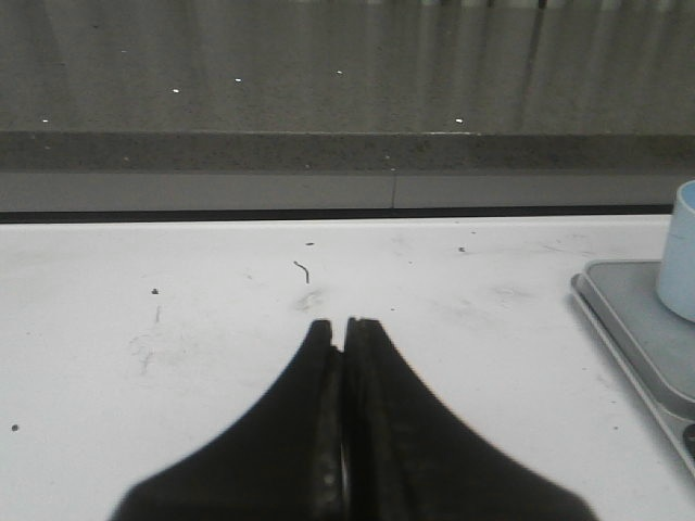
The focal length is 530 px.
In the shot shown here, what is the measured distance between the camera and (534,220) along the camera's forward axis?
22.21 inches

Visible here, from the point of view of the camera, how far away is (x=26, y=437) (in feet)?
1.055

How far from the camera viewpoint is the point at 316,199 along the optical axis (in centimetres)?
54.8

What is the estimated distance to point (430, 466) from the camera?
2.59 inches

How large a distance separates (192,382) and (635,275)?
34.3cm

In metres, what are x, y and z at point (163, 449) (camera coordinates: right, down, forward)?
(-0.110, 0.127, 0.318)

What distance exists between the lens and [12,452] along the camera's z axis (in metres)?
0.313

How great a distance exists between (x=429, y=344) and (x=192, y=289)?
0.201 meters

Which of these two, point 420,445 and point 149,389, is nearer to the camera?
point 420,445

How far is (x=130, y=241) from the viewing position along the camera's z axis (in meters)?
0.504

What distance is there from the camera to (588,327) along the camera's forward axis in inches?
16.75

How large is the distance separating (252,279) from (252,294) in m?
0.021

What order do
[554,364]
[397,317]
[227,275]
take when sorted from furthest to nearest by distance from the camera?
[227,275], [397,317], [554,364]

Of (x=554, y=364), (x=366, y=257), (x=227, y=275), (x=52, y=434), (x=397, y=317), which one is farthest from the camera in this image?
(x=366, y=257)

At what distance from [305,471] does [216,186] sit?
48.9 centimetres

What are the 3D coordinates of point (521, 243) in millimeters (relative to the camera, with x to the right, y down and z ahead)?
(171, 7, 527)

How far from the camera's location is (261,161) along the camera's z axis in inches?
19.98

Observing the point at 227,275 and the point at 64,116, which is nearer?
the point at 227,275

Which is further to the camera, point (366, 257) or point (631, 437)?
point (366, 257)

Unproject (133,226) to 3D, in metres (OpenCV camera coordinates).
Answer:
(-0.212, -0.010, 0.528)

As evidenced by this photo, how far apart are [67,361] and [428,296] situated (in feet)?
0.907

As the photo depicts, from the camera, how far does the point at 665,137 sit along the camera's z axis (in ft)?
1.719

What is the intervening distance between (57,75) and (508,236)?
53.0cm
